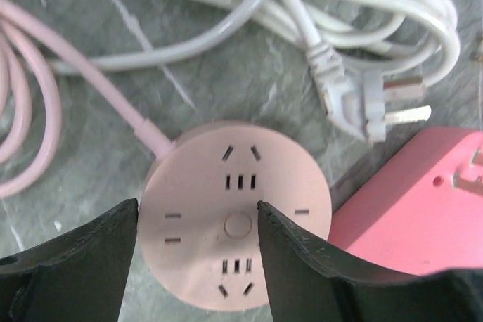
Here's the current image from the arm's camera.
> In this image, is the pink adapter seen at (420, 223) less than 0.29 metres from the tips of the fingers?
yes
